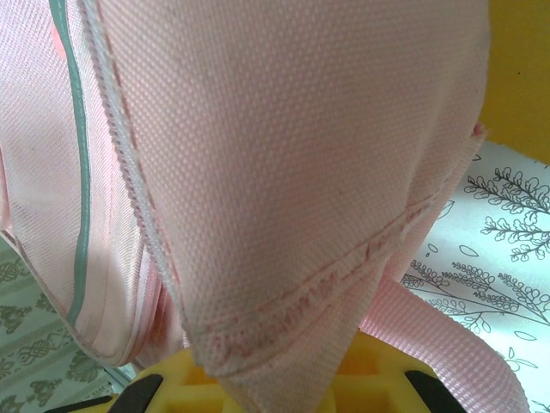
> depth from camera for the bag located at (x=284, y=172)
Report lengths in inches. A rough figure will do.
2 inches
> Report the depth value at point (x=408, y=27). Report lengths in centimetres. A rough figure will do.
6 centimetres
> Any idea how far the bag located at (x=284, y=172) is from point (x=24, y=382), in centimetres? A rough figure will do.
69 centimetres
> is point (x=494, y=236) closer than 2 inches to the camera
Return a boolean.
False
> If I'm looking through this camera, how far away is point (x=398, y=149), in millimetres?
67 millimetres
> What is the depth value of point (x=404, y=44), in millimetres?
61 millimetres
